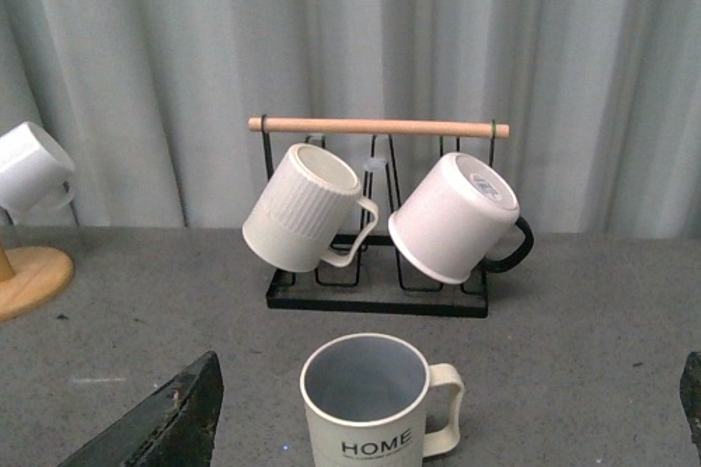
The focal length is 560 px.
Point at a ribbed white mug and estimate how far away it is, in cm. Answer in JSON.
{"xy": [306, 211], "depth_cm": 49.4}
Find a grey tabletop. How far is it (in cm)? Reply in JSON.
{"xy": [590, 320], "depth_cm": 55.6}
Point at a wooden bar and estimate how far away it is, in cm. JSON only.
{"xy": [382, 126], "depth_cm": 53.9}
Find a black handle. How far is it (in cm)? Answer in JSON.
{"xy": [513, 255], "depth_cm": 53.4}
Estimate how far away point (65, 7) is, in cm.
56.0
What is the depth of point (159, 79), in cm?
63.8
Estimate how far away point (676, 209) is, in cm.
68.9
